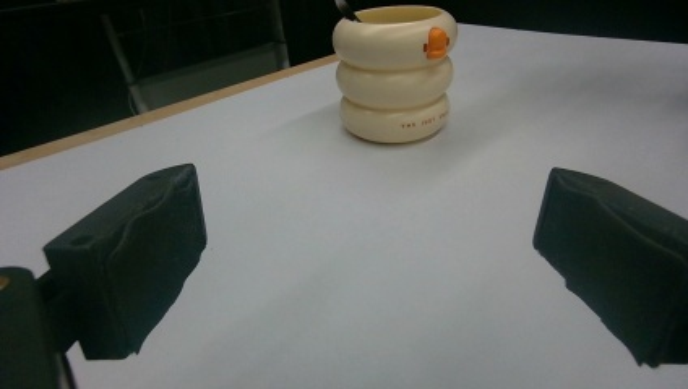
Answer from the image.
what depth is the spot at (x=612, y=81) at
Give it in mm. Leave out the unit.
401
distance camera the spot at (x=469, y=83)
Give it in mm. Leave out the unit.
427
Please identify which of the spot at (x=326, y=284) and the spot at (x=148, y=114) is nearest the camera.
spot at (x=326, y=284)
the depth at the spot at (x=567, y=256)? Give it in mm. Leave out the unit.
76
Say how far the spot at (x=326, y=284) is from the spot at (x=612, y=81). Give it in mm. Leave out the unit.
422
